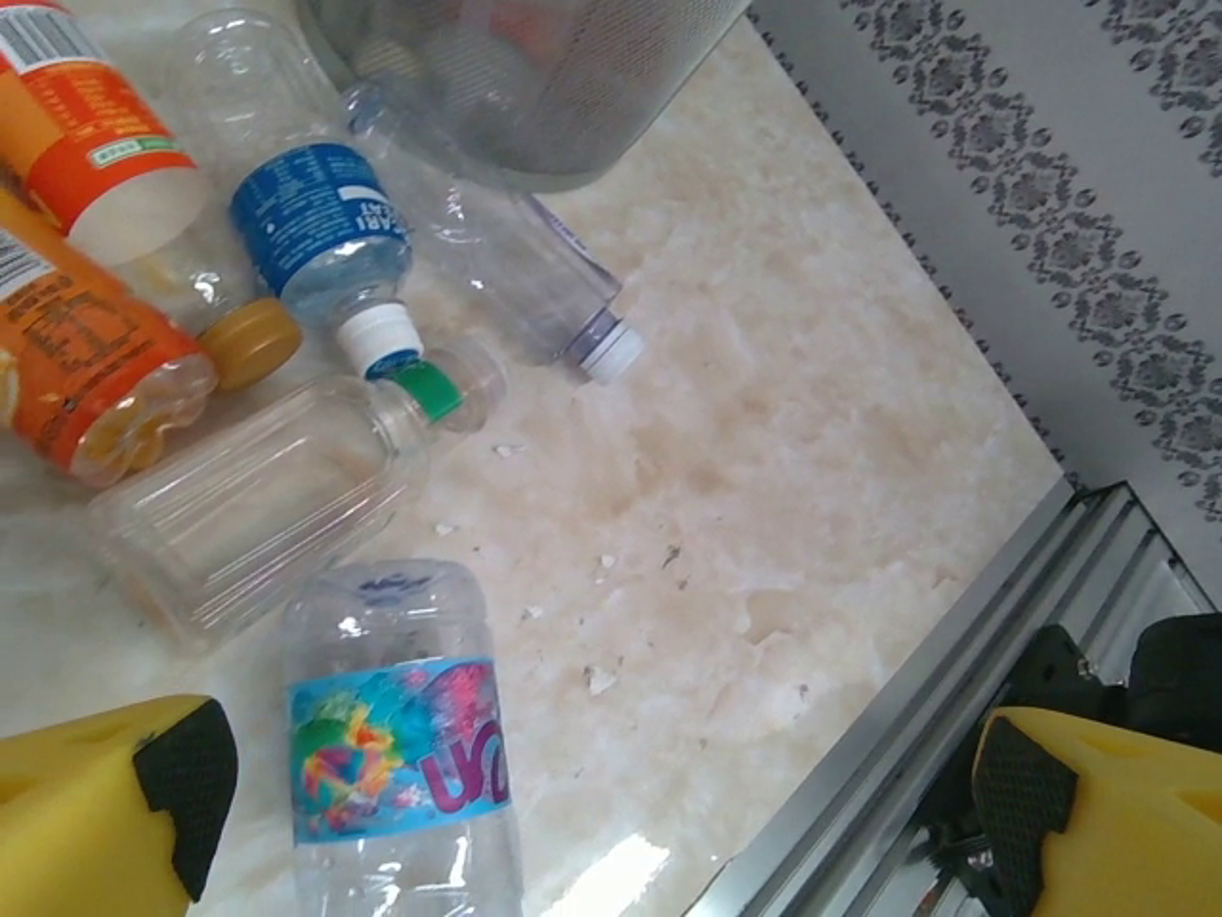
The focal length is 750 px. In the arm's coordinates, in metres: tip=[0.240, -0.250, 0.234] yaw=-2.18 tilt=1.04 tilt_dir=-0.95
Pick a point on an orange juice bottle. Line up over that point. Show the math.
Orange juice bottle: pixel (100, 373)
Going straight down, the gripper lands at: (333, 810)
Error right in the picture: about -0.092 m
Error up in the picture: about 0.119 m
Picture right, in the arm's axes = (cos(yaw), sin(yaw)) = (cos(-2.18), sin(-2.18)) = (-0.572, -0.820)
Picture up, in the arm's axes = (-sin(yaw), cos(yaw)) = (0.820, -0.572)
Move = error right * picture right + error up * picture up = -0.092 * (-0.572, -0.820) + 0.119 * (0.820, -0.572) = (0.150, 0.007) m
Target = tip + move = (0.240, -0.250) + (0.150, 0.007) = (0.390, -0.243) m
Length of the move = sqrt(0.150^2 + 0.007^2) = 0.150 m
Lined up before the move (within 0.02 m)? 0.150 >= 0.02, so no
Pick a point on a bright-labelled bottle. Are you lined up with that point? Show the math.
Bright-labelled bottle: pixel (405, 830)
Going straight down, the gripper lands at: (333, 810)
Error right in the picture: about 0.020 m
Error up in the picture: about -0.004 m
Picture right, in the arm's axes = (cos(yaw), sin(yaw)) = (cos(-2.18), sin(-2.18)) = (-0.572, -0.820)
Picture up, in the arm's axes = (-sin(yaw), cos(yaw)) = (0.820, -0.572)
Move = error right * picture right + error up * picture up = 0.020 * (-0.572, -0.820) + (-0.004) * (0.820, -0.572) = (-0.015, -0.014) m
Target = tip + move = (0.240, -0.250) + (-0.015, -0.014) = (0.225, -0.264) m
Length of the move = sqrt((-0.015)^2 + (-0.014)^2) = 0.021 m
Lined up (within 0.02 m)? 0.021 >= 0.02, so no
